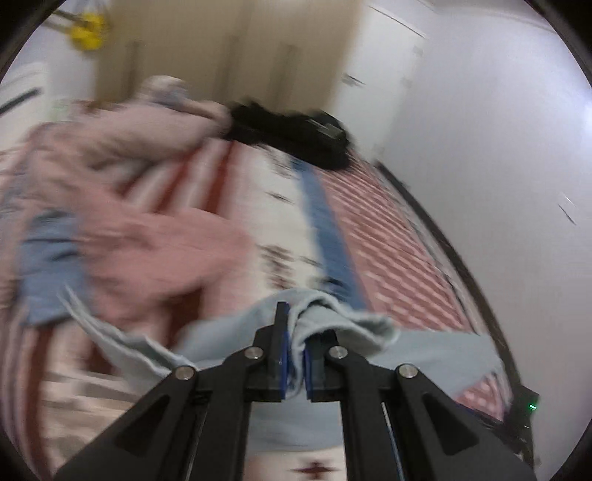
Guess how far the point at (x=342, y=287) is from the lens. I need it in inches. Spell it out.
seventeen inches

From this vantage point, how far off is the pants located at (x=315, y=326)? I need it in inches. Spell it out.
four inches

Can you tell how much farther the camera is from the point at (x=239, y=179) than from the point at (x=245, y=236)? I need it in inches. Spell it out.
seven inches

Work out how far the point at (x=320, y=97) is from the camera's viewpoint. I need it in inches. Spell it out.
sixty-two inches

